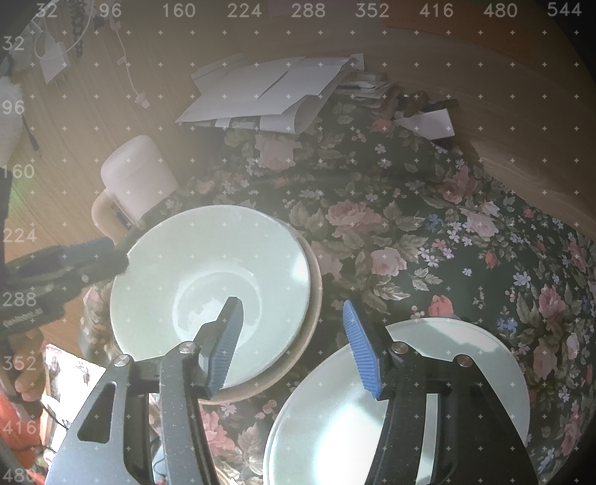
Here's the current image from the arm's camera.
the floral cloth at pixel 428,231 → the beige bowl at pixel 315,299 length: 0.153 m
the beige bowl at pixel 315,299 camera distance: 0.141 m
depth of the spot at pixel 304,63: 0.205 m
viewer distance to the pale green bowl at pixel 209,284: 0.189 m
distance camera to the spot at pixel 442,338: 0.121 m
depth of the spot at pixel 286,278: 0.161 m
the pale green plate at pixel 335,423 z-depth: 0.118 m
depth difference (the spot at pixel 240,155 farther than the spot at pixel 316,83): 0.109 m
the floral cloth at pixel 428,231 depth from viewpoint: 0.209 m
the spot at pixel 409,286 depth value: 0.183 m
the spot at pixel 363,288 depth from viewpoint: 0.192 m
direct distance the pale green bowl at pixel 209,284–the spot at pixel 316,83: 0.207 m
